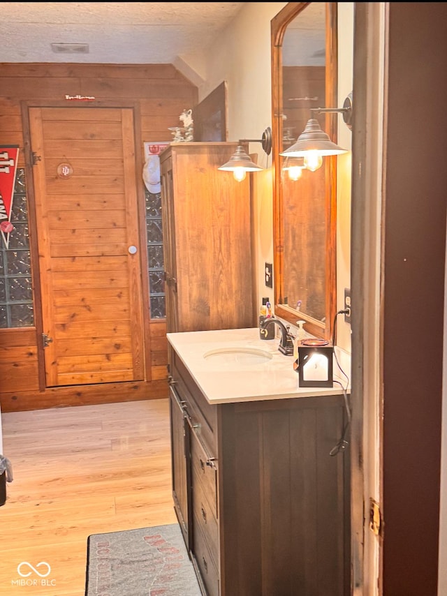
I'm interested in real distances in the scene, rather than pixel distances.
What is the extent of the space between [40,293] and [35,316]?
0.58 ft

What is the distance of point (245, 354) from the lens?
8.33 feet

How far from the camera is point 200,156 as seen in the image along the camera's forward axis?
10.4ft

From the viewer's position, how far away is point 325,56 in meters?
2.08

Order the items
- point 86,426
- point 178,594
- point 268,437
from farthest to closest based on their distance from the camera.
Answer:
1. point 86,426
2. point 178,594
3. point 268,437

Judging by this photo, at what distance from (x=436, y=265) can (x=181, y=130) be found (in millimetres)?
2726

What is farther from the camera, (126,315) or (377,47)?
(126,315)

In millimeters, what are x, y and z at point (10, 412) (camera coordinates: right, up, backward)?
(-1608, -861, -4582)

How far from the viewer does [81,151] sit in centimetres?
451

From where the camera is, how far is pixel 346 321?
208 cm

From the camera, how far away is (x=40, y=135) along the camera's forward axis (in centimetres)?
444

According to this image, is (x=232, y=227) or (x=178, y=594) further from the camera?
(x=232, y=227)

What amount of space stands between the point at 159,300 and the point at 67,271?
732 mm

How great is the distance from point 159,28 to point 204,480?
144 cm

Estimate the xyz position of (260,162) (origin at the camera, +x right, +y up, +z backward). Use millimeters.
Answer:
(180, 663, -2984)

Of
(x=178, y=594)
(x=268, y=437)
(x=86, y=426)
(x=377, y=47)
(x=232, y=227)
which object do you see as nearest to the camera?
(x=377, y=47)

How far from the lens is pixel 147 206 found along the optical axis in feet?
15.3

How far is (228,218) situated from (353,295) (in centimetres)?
223

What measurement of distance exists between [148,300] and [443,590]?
3773mm

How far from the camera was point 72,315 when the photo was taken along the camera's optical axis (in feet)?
15.1

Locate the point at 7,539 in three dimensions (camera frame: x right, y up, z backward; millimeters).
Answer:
(-962, -1077, -2705)

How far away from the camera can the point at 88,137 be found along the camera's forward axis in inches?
177

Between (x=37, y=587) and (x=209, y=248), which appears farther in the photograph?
(x=209, y=248)
